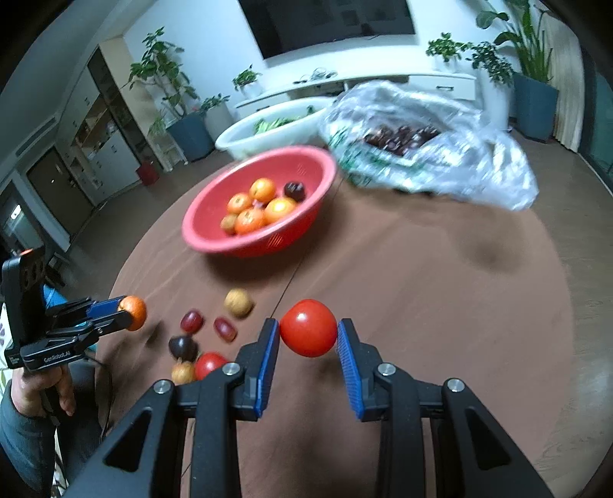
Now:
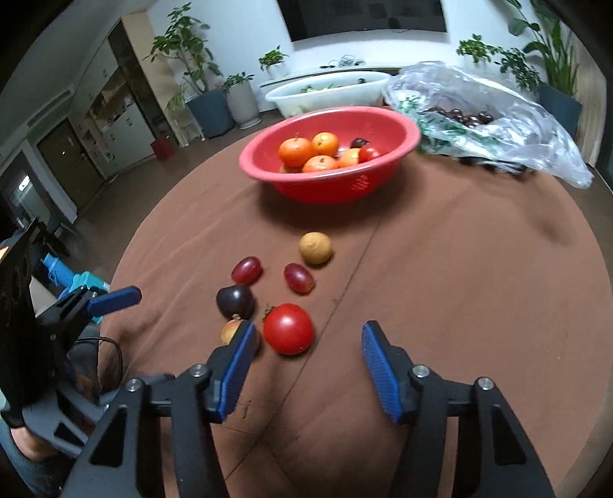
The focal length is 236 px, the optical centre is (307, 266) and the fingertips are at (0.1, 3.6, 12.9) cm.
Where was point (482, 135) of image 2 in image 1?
[407, 164]
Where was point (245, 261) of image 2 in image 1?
[189, 314]
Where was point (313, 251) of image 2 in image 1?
[233, 307]
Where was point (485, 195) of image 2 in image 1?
[414, 226]
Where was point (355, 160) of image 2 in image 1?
[277, 214]
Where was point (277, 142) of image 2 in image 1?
[214, 200]
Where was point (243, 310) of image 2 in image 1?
[187, 354]
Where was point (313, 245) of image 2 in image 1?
[232, 302]
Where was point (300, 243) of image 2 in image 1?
[225, 300]
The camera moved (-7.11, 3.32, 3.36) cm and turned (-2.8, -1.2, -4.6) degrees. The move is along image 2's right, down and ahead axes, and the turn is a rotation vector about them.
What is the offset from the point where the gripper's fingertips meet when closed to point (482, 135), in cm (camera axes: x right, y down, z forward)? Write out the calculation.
Same point in image 1: (407, 164)
Lens distortion: too large to triangulate
Depth by eye: about 17.1 cm
Right of the camera: about 18.8 cm
Down from the camera: about -14.1 cm
From the fingertips = (right, down, depth) - fingertips = (18.8, -14.1, 17.1) - (0.1, 3.6, 12.9) = (18.7, -17.7, 4.2) cm
Between the fingers? no
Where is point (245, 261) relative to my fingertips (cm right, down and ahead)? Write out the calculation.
Same point in image 1: (189, 314)
Lens distortion: too large to triangulate
Depth by eye: about 19.2 cm
Right of the camera: about -5.2 cm
Down from the camera: about -0.4 cm
From the fingertips = (right, down, depth) - fingertips = (-5.2, -0.4, 19.2) - (0.1, 3.6, 12.9) = (-5.3, -4.0, 6.3) cm
Between the fingers? no
